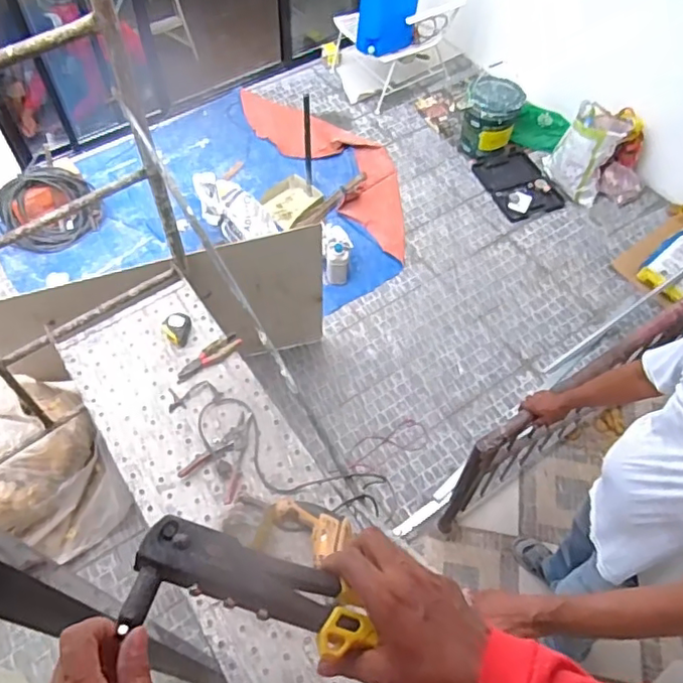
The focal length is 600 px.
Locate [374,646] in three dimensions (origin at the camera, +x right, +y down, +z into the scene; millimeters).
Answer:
(23, 218, 439)

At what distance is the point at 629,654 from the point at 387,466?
3.400ft

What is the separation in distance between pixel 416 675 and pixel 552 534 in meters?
2.183

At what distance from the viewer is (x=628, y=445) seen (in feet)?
4.302

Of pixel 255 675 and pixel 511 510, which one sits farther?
pixel 511 510

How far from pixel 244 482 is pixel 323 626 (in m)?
1.108

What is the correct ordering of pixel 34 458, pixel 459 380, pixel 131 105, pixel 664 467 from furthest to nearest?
1. pixel 459 380
2. pixel 34 458
3. pixel 131 105
4. pixel 664 467

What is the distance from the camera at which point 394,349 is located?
9.332 ft

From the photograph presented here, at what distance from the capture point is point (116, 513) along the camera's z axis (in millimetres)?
2382

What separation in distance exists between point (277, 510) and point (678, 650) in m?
1.577

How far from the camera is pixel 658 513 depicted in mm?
1202

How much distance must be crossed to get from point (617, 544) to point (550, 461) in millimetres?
1133

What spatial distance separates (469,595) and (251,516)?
1.703 ft

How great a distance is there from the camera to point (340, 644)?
436 millimetres

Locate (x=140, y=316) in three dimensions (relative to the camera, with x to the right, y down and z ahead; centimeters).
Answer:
(-61.3, -7.5, 180.7)

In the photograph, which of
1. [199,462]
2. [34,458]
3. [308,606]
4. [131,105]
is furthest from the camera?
[34,458]

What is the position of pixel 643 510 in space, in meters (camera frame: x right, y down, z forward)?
(0.603, 0.337, 1.241)

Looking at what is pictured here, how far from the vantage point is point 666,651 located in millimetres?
2098

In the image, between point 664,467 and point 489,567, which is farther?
point 489,567

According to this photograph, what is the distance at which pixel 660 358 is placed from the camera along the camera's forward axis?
134.8 cm

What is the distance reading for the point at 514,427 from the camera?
174.5 cm

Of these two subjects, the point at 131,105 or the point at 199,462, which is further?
the point at 199,462

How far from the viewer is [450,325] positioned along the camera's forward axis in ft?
9.479
